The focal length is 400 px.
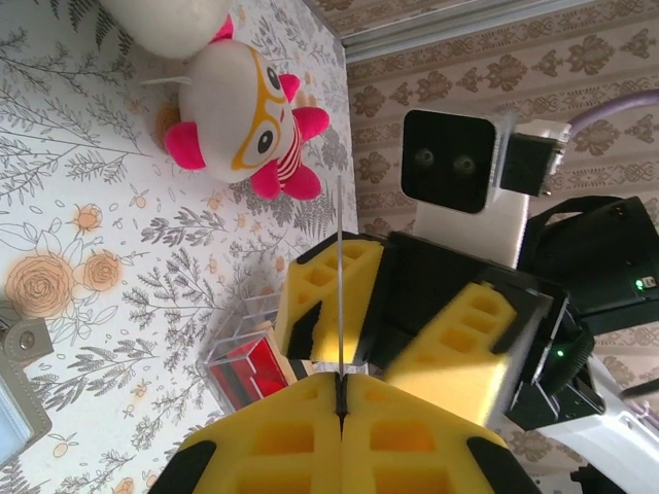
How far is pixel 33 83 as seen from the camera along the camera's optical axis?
0.248 meters

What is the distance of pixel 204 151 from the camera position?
1.102 feet

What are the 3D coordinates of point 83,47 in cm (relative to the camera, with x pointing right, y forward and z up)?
(-17.6, 28.1, 14.2)

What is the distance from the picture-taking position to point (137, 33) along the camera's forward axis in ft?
0.892

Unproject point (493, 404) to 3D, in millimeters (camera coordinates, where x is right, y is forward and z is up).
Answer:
(50, 125, -49)

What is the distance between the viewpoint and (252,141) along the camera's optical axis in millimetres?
343

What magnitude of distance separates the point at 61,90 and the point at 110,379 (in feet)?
0.663

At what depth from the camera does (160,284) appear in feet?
1.091

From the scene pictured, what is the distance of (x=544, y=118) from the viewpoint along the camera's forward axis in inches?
28.11

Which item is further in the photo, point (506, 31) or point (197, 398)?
point (506, 31)

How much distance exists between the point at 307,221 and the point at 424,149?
0.426 m

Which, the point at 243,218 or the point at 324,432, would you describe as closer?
the point at 324,432

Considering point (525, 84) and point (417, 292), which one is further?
point (525, 84)

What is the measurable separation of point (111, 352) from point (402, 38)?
0.761 metres

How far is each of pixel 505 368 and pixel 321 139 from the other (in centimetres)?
58.5

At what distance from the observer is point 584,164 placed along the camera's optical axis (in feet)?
2.247

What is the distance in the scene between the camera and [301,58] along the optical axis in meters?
0.606
